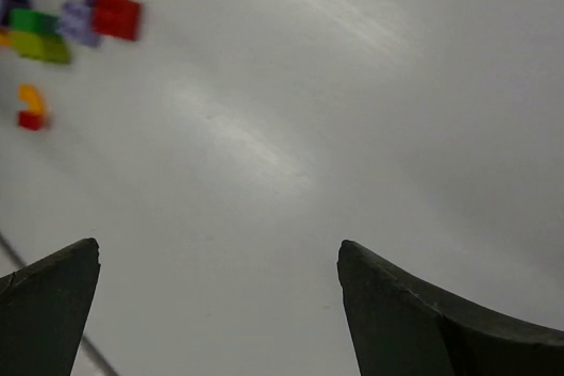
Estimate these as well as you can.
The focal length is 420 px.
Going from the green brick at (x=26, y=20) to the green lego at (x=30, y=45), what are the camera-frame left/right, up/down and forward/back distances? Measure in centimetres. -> Right by 0.3 cm, then down by 2.1 cm, then forward by 0.3 cm.
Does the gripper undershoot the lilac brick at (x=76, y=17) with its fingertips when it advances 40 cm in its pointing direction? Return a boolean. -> False
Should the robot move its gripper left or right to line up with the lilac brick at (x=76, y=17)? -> Left.
